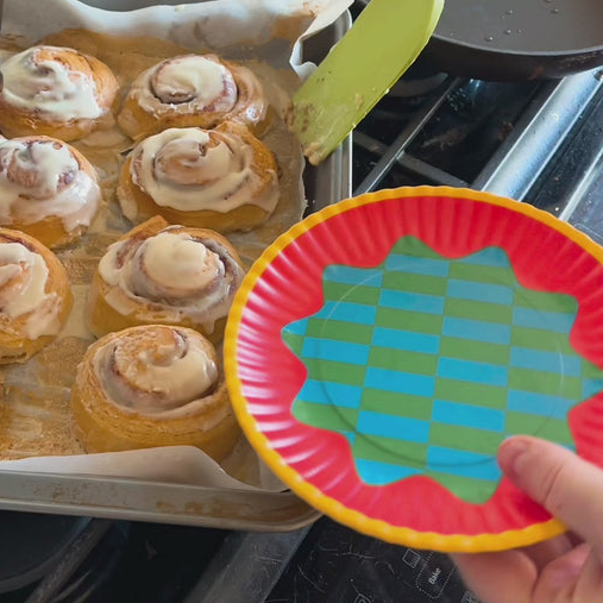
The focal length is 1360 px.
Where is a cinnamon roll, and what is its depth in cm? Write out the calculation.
Pixel: (152, 393)
Endpoints: (73, 387), (227, 400)
Size in the image = √((227 - 73)² + (400 - 387)²) = 155 px
Actual size ≈ 9.5 cm
Distance from the camera = focal length · actual size / size in the image = 1360 · 9.5 / 155 = 83.4 cm
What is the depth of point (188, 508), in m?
0.759
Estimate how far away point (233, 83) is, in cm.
97.4
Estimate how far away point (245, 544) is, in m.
0.776
